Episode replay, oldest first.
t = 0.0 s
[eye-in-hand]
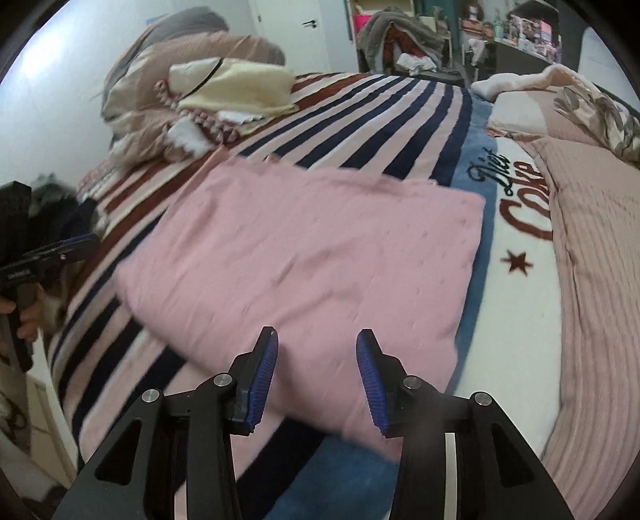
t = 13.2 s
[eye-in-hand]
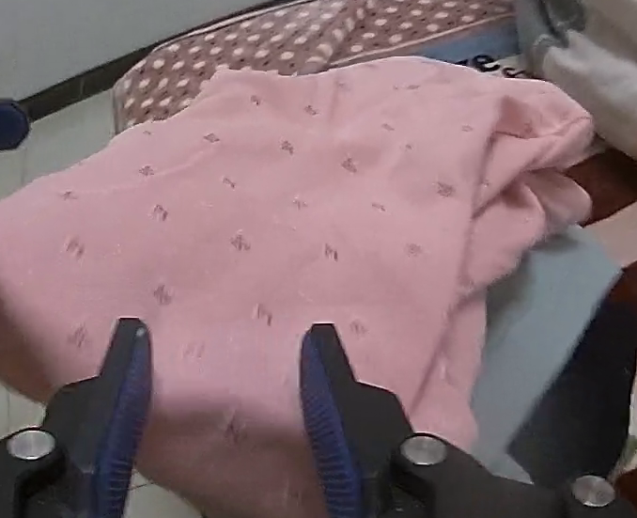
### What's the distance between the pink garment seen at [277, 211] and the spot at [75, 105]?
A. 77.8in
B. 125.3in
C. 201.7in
A

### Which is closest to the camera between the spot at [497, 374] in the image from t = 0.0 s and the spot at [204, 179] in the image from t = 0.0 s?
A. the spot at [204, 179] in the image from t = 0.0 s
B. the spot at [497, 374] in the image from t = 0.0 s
B

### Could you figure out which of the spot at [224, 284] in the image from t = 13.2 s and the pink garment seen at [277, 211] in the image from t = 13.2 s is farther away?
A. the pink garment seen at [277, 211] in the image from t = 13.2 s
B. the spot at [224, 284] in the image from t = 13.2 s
A

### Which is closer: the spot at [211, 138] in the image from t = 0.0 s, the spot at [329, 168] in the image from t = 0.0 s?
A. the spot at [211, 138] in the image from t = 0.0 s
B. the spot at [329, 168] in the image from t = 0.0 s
B

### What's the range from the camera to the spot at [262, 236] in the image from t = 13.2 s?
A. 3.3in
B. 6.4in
B

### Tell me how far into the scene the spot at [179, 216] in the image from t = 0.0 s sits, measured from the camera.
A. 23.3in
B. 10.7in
B

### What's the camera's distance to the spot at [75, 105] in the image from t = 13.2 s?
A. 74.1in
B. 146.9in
A

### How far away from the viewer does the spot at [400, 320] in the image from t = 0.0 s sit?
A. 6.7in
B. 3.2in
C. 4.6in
A

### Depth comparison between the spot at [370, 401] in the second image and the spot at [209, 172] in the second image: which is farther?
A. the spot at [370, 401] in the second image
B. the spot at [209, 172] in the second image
B

